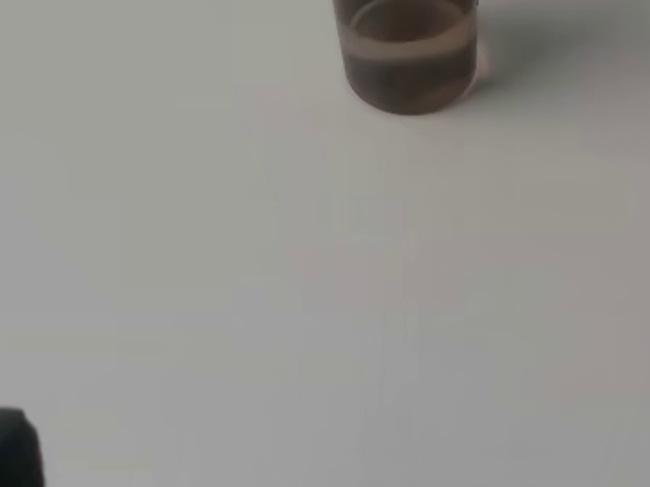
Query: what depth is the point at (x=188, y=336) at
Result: Around 42 centimetres.
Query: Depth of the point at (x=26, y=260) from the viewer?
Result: The camera is 45 centimetres from the point at (x=26, y=260).
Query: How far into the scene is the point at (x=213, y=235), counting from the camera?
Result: 45 centimetres, roughly.
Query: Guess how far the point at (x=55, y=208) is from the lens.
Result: Roughly 46 centimetres from the viewpoint.
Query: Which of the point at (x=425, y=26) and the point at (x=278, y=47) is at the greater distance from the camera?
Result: That's the point at (x=278, y=47).
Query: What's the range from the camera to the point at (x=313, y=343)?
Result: It's roughly 41 centimetres from the lens.
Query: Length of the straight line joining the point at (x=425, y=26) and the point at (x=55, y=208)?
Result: Roughly 17 centimetres.
